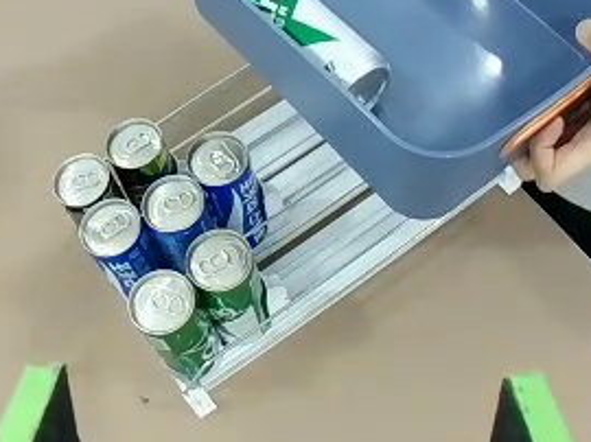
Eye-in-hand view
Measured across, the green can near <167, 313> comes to 0.045 meters.
